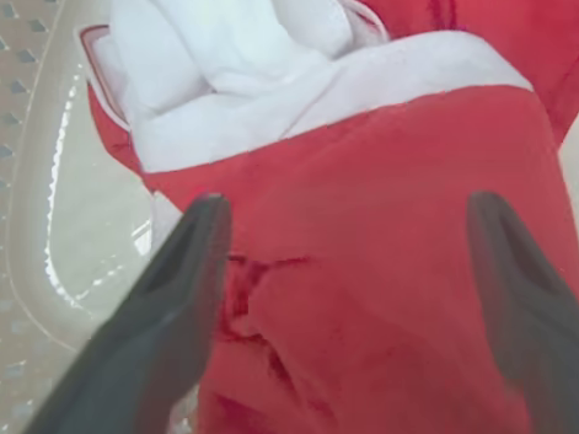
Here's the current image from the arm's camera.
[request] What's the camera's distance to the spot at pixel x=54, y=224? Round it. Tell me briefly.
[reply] It's about 27 centimeters away.
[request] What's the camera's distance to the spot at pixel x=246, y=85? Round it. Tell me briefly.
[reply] It's about 20 centimeters away.
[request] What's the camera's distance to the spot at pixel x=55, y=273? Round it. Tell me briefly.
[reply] It's about 27 centimeters away.
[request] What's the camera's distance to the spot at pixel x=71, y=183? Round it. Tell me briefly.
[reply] It's about 27 centimeters away.
